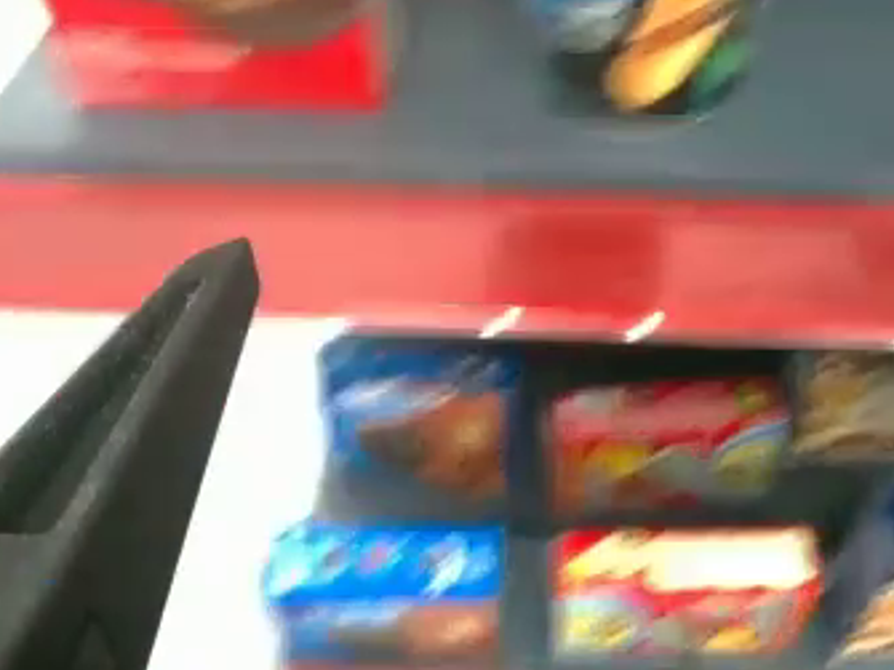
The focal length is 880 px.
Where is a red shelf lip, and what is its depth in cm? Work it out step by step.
Position in the image: (463, 262)
Endpoints: (665, 338), (669, 194)
Span in pixels = sqrt((669 - 665)^2 + (338 - 194)^2) = 144 px
Physical span: about 4.2 cm
Distance from the camera = focal length * physical span / span in pixels = 880 * 4.2 / 144 = 25.7 cm
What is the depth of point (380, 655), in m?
0.550
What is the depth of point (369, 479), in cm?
65.3
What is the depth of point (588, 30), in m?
0.236
